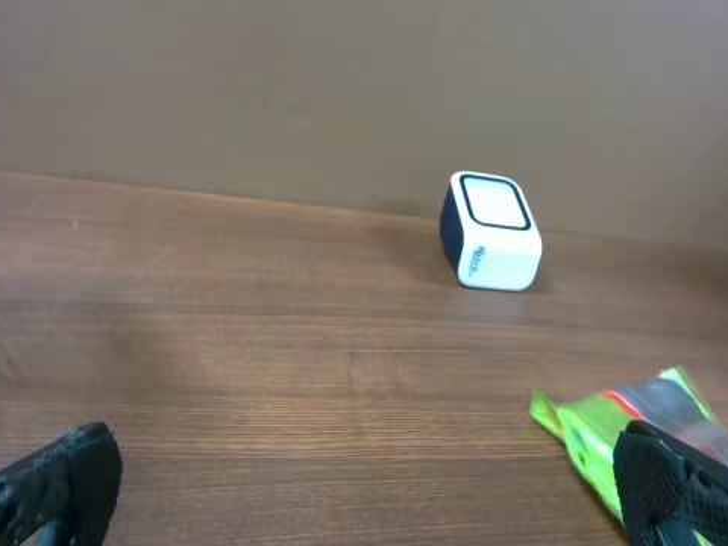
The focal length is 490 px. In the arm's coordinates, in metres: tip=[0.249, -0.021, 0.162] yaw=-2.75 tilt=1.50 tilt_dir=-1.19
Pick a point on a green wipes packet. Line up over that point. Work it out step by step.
Green wipes packet: pixel (589, 437)
Where the gripper would land: below the picture
Offset right in the picture ≈ 0.181 m
Offset up in the picture ≈ 0.170 m
Picture right, in the arm's axes = (cos(yaw), sin(yaw)) = (cos(-2.75), sin(-2.75)) = (-0.924, -0.382)
Picture up, in the arm's axes = (-sin(yaw), cos(yaw)) = (0.382, -0.924)
Move = offset right · picture right + offset up · picture up = 0.181 · (-0.924, -0.382) + 0.170 · (0.382, -0.924) = (-0.102, -0.226) m
Target = tip + move = (0.249, -0.021) + (-0.102, -0.226) = (0.147, -0.247) m
Length of the move = √((-0.102)² + (-0.226)²) = 0.248 m
Lined up before moving (within 0.02 m)? 0.248 ≥ 0.02, so no
